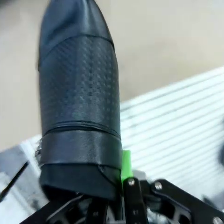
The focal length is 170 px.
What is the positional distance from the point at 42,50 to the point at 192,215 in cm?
16.3

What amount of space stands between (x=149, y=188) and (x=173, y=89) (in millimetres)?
459

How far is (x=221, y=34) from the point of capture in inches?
13.52

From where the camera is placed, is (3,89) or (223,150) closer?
(3,89)

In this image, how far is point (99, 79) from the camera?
12.2 cm

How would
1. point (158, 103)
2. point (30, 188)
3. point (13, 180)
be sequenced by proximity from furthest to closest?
point (30, 188) > point (13, 180) > point (158, 103)

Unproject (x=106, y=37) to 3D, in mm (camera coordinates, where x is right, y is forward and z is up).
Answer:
(-5, 133, 63)

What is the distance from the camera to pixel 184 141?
21.97 inches

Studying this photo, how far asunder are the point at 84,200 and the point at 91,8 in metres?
0.150

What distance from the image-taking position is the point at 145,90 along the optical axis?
368mm

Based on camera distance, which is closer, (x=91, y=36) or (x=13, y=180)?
(x=91, y=36)

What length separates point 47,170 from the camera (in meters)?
0.100

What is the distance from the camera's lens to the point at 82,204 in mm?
97

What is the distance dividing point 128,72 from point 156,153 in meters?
0.331

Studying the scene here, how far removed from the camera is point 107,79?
4.94 inches

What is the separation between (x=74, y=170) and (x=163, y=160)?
1.748 feet

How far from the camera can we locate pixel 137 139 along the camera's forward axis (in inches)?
21.41

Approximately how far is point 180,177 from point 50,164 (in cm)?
62.2

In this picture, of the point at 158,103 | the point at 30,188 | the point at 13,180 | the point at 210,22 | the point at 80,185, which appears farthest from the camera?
the point at 30,188

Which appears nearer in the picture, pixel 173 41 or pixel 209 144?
pixel 173 41

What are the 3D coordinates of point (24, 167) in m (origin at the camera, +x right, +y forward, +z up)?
(-0.467, 0.782, -0.290)

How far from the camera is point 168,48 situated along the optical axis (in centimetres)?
34.8

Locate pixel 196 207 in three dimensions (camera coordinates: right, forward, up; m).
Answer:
(0.047, 0.075, -0.054)
